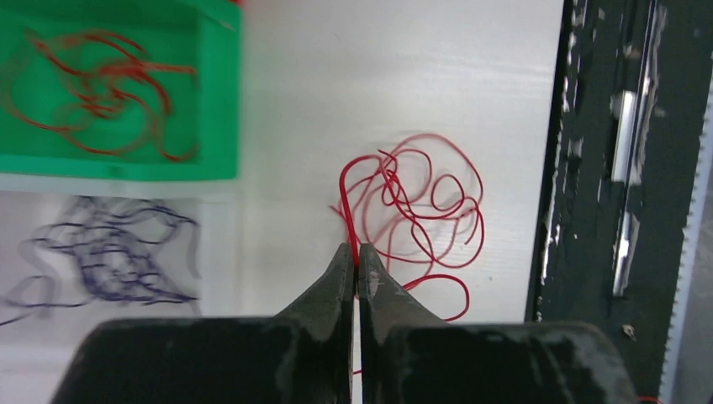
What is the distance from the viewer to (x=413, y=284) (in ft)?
1.00

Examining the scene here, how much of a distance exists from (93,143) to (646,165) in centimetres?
44.1

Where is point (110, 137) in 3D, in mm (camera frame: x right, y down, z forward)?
(-198, -51, 282)

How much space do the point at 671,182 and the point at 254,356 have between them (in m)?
0.37

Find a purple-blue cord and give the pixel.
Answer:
(110, 252)

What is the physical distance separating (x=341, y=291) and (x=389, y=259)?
212mm

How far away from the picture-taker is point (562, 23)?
27.9 centimetres

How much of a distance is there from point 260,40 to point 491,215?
23.0 cm

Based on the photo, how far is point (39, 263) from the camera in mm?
294

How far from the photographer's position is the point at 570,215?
299mm

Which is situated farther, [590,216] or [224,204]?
[590,216]

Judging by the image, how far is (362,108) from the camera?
286 mm

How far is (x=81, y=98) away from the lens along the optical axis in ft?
0.91

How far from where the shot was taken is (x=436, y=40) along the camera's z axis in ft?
0.92

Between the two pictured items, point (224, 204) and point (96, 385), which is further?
point (224, 204)

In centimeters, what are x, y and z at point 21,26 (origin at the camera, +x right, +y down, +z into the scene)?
(-24.1, -12.5, 25.5)

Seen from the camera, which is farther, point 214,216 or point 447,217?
point 447,217

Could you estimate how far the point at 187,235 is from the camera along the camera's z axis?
294 millimetres
